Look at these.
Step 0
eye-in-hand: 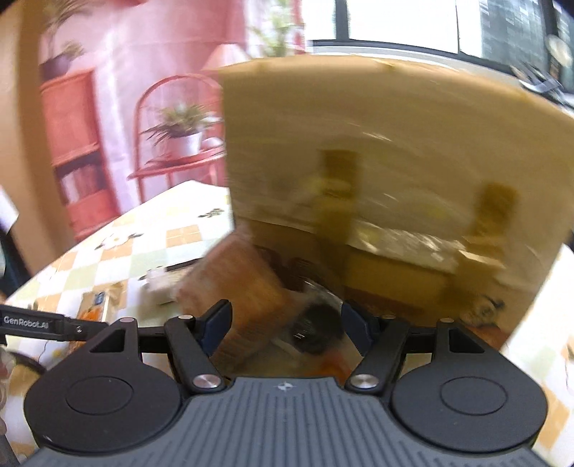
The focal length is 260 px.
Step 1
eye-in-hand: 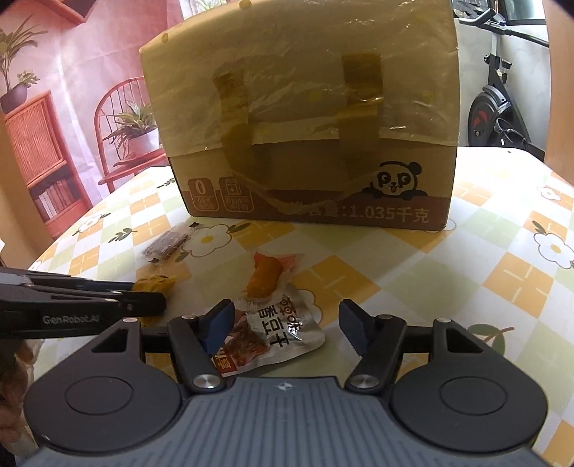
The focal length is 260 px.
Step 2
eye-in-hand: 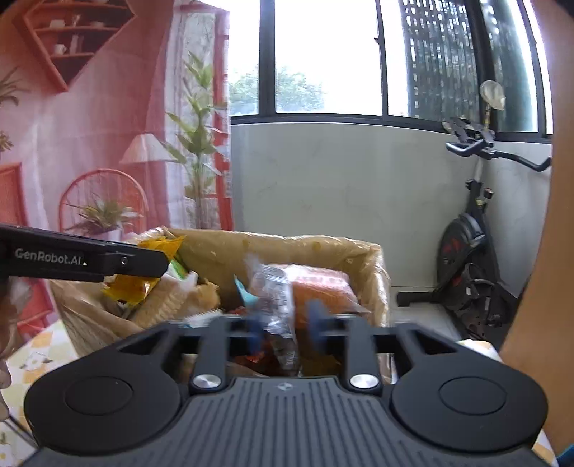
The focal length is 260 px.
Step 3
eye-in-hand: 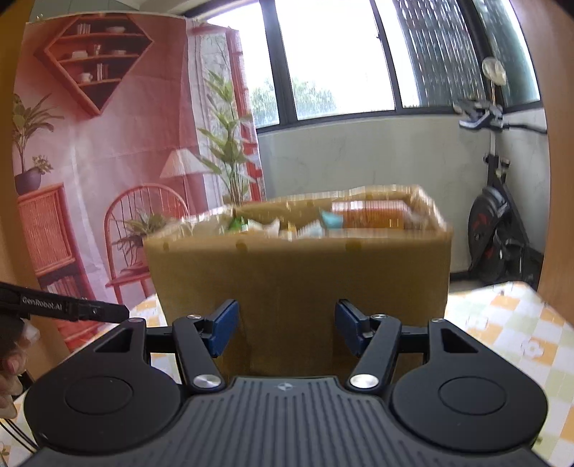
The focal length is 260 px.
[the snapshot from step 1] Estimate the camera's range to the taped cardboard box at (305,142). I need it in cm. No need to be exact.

21 centimeters.

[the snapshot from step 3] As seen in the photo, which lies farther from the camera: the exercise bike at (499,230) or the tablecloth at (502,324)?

The exercise bike.

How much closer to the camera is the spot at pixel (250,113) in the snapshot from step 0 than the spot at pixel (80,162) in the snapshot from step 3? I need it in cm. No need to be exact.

62 centimeters.

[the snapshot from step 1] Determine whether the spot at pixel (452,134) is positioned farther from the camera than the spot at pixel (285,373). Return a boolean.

True

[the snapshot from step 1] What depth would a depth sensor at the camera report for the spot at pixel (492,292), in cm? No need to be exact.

15 centimeters.

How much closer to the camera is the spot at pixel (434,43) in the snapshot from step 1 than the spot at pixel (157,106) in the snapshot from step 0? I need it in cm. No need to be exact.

73 centimeters.

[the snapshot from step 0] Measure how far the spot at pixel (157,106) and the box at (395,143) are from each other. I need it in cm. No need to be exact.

101 centimeters.

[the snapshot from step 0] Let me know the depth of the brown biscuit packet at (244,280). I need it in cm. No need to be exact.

19 centimeters.

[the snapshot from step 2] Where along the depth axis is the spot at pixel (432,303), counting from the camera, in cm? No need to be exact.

145 centimeters.

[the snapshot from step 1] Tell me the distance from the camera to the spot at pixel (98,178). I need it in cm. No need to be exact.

87 centimeters.

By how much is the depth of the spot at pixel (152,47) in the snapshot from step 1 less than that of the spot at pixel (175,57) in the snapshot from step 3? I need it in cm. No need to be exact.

85 centimeters.

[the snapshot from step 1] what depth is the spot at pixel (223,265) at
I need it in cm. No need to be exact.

24 centimeters.

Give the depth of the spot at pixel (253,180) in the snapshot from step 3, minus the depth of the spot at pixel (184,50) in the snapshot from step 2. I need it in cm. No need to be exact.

49 centimeters.

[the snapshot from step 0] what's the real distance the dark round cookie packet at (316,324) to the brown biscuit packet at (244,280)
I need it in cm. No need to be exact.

8 centimeters.

